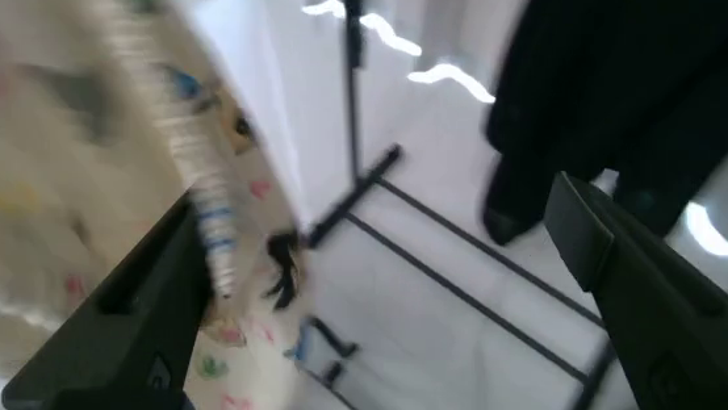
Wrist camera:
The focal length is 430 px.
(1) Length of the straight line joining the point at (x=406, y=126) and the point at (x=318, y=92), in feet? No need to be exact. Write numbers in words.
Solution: One foot.
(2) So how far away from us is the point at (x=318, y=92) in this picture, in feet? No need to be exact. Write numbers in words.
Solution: Five feet.
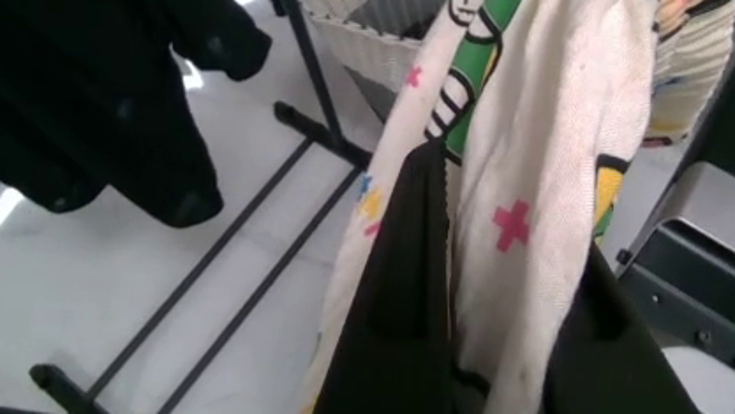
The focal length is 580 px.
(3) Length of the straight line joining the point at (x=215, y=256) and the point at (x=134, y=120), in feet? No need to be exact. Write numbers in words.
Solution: Two feet.
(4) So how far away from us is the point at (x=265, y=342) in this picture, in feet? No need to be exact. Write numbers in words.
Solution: Four feet.
